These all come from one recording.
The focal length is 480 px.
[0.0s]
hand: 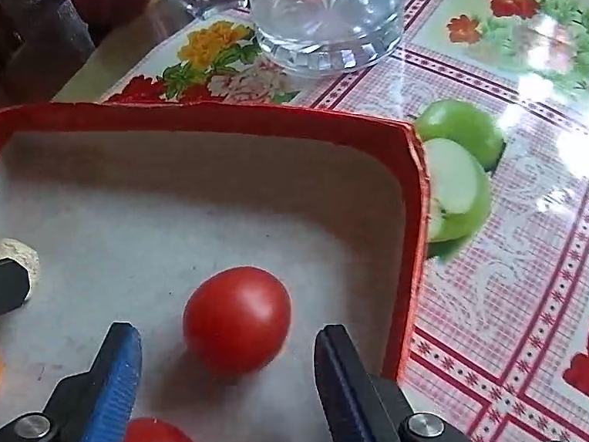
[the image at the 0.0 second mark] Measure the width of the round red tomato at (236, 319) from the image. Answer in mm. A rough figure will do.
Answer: 33 mm
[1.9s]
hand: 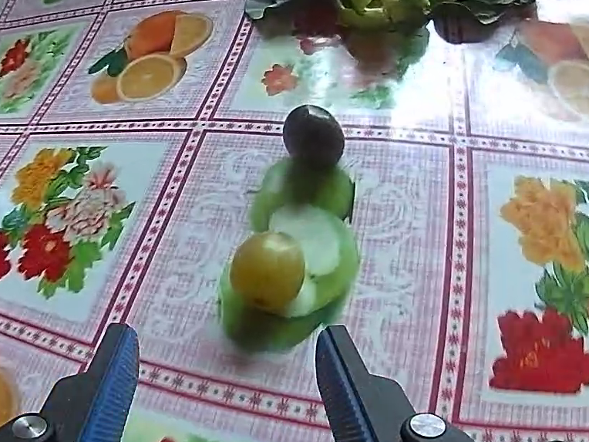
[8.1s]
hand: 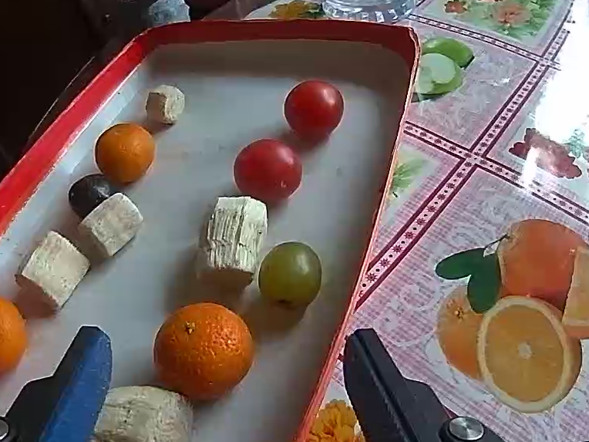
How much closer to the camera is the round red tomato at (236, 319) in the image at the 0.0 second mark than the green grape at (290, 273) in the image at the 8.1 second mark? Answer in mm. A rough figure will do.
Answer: 50 mm
